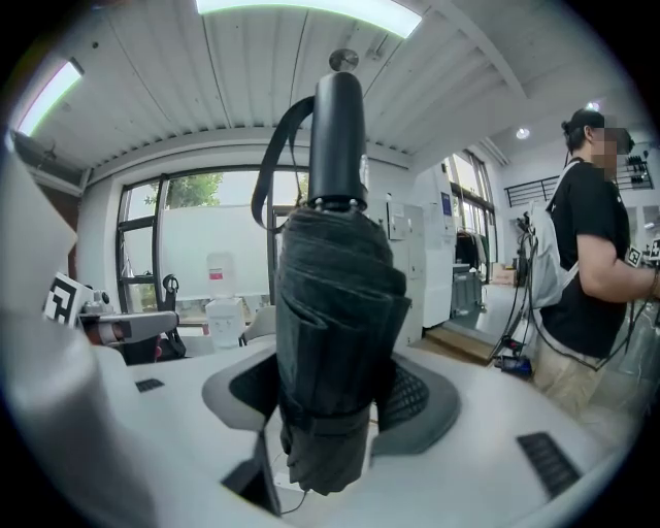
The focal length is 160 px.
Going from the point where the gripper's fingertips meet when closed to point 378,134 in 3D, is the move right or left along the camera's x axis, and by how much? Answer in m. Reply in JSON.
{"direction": "right", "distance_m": 0.654}

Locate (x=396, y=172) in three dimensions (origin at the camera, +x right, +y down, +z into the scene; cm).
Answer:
(104.3, -151.3, 221.8)

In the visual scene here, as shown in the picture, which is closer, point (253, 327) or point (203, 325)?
point (253, 327)

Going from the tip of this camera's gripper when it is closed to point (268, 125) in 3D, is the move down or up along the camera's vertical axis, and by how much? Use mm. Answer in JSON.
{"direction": "up", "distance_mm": 1785}

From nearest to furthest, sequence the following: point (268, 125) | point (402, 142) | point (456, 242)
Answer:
point (268, 125) < point (402, 142) < point (456, 242)

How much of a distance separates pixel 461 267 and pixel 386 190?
1798 mm

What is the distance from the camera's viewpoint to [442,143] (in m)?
1.592

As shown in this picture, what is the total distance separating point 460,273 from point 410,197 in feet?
4.909

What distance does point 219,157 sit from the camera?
4.849ft

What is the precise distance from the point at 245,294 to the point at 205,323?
66.2 centimetres

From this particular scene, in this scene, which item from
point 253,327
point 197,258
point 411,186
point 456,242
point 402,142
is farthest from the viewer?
point 456,242

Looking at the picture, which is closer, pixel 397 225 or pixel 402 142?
pixel 397 225

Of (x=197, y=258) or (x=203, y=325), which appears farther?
(x=197, y=258)

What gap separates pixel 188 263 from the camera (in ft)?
5.262

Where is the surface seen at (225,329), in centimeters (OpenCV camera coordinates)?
(-100.8, 60.5, 123.2)

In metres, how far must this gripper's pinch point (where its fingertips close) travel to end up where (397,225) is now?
1.757

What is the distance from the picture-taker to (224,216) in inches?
68.59

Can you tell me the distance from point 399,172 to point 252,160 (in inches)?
88.74

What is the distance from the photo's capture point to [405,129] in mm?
1584

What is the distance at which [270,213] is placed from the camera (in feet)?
6.071

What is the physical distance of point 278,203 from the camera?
199.1cm

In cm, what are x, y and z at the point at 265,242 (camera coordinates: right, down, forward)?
(-86.9, -29.0, 191.1)

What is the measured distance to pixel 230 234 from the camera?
69.99 inches

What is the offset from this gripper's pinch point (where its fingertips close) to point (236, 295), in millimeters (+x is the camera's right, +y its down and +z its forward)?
(-1254, 345, 1731)

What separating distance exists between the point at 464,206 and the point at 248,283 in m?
5.339

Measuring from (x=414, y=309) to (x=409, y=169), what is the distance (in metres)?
2.302

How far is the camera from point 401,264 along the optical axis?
1.677 m
